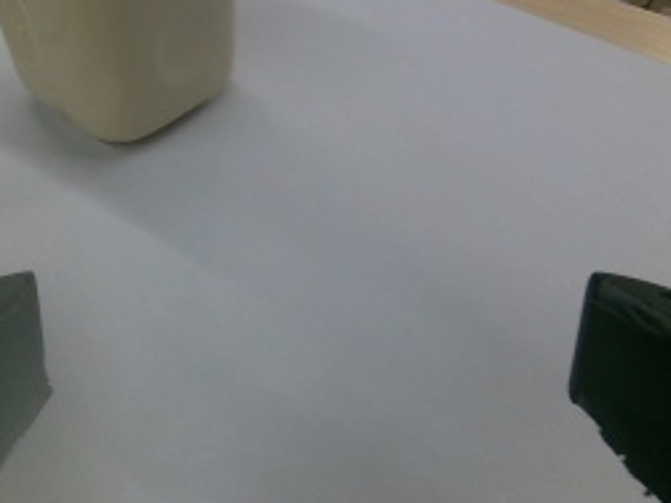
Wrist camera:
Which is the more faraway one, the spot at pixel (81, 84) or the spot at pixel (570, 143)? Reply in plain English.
Looks like the spot at pixel (570, 143).
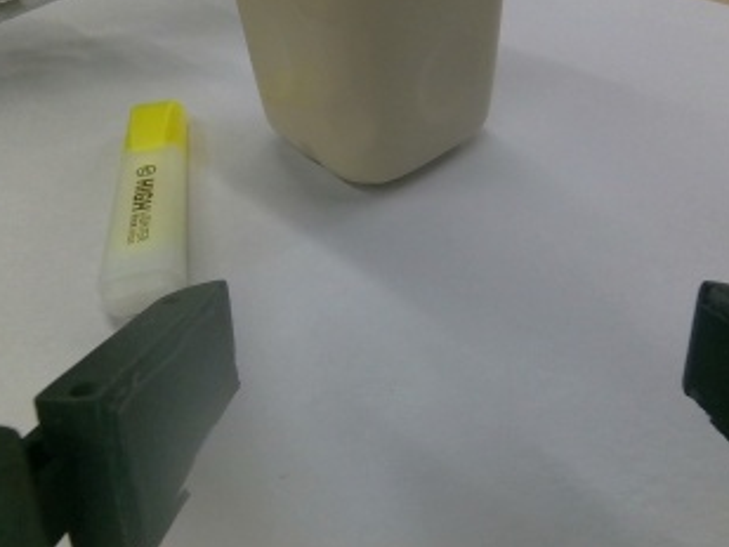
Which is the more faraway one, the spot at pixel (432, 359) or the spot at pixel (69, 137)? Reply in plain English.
Looks like the spot at pixel (69, 137).
